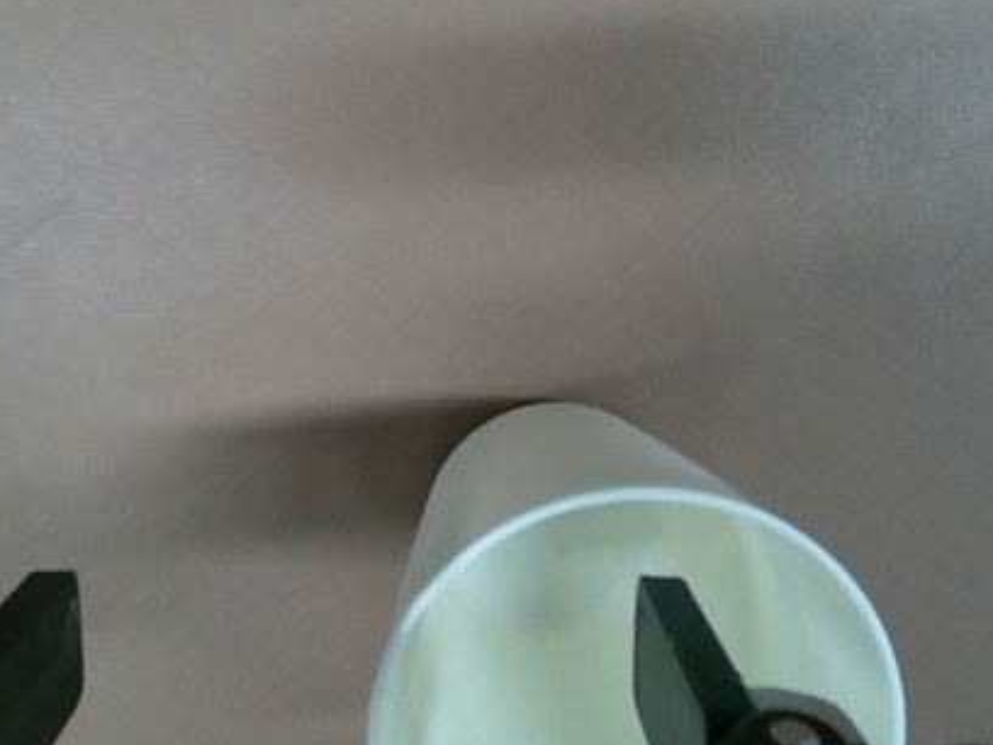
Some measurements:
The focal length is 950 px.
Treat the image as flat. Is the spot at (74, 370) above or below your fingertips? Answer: The spot at (74, 370) appears above the fingertips in the image.
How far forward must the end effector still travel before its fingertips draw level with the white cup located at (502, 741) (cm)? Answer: 0.9 centimeters more.
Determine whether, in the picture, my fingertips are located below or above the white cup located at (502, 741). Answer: The fingertips appear above the white cup located at (502, 741) in the picture.
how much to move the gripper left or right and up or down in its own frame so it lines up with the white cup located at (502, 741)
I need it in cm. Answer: Go 2.6 centimeters to the right and 2.7 centimeters down.
